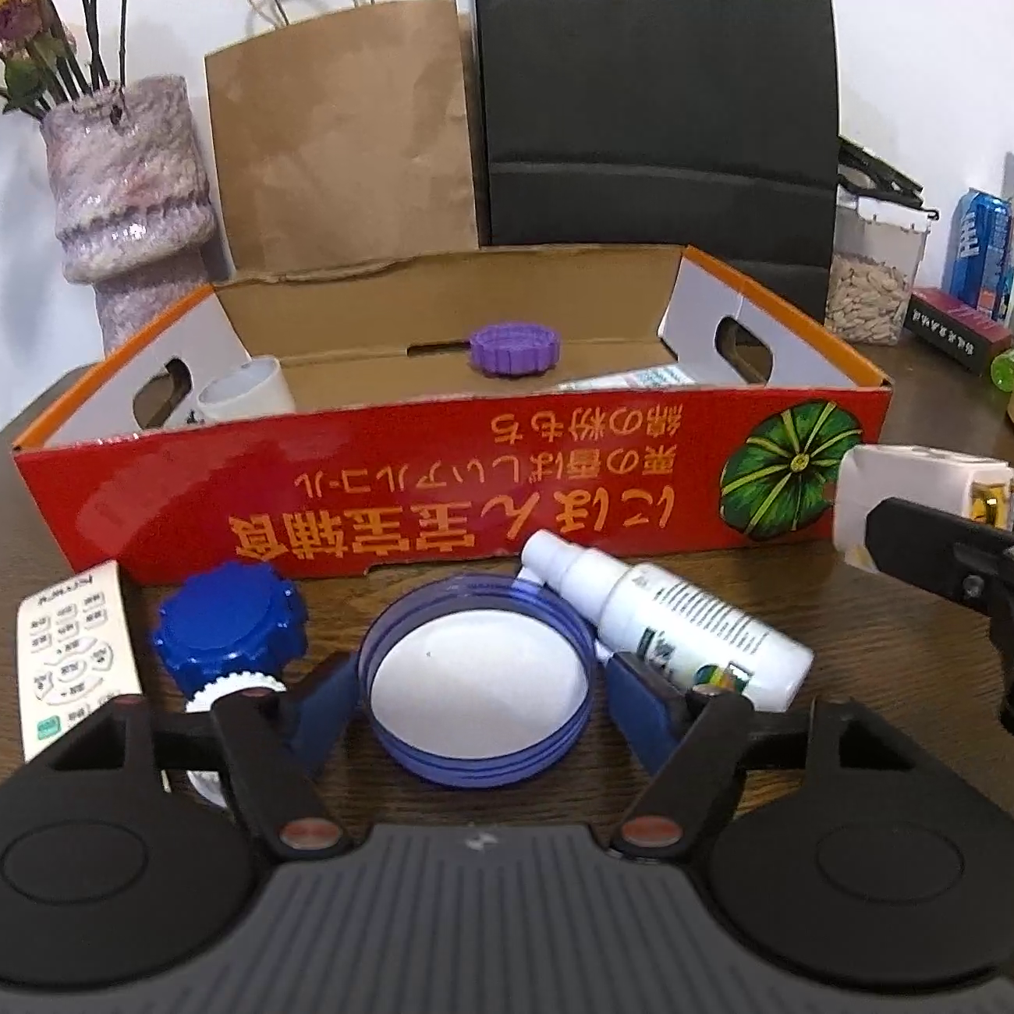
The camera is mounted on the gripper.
The photo shows the white spray bottle located at x=665, y=617, relative to the round blue-rimmed lid located at x=476, y=692, on the right.
Which way the purple cap located at x=513, y=349 moves to reach the dark blue cap located at x=227, y=620, left or right in the image: left.
The answer for where the purple cap located at x=513, y=349 is vertically in the image relative to the remote located at x=76, y=654 is up.
The position of the remote located at x=76, y=654, relative to the white cup located at x=250, y=391 in the camera's left/right, up/down and forward/back directions, is 3.2 centimetres left, 10.2 centimetres down and 8.5 centimetres back.
The depth of the purple cap located at x=513, y=349 relative to the remote located at x=76, y=654, from the camera's perspective: farther.
To place the remote located at x=76, y=654 at the red cardboard box located at x=408, y=483, the robot would have to move it horizontally to the right in the image.
Along the camera's depth axis, the white spray bottle located at x=665, y=617 relative to the purple cap located at x=513, y=349 is closer.
The depth of the red cardboard box located at x=408, y=483 relative to the purple cap located at x=513, y=349, from the camera's perspective: closer.
